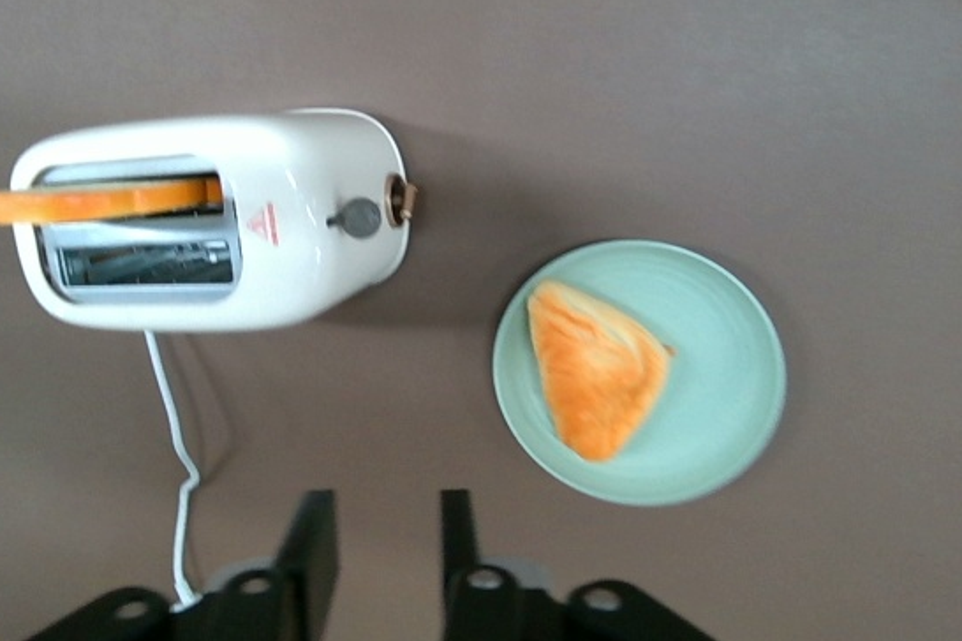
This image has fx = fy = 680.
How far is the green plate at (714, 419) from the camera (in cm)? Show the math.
Actual span: about 20.3 cm
Edge pixels: (494, 373), (784, 373)
Span in pixels = 784 - 494 = 290 px
Distance = focal length * actual span / span in pixels = 680 * 20.3 / 290 = 47.6 cm
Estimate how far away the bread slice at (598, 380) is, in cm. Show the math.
Actual span: about 10.5 cm
Edge pixels: (531, 330), (646, 416)
Span in pixels = sqrt((646 - 531)^2 + (416 - 330)^2) = 144 px
Distance = focal length * actual span / span in pixels = 680 * 10.5 / 144 = 49.6 cm
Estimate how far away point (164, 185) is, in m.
0.38
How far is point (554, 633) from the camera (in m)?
0.10
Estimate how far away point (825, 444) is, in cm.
47.8
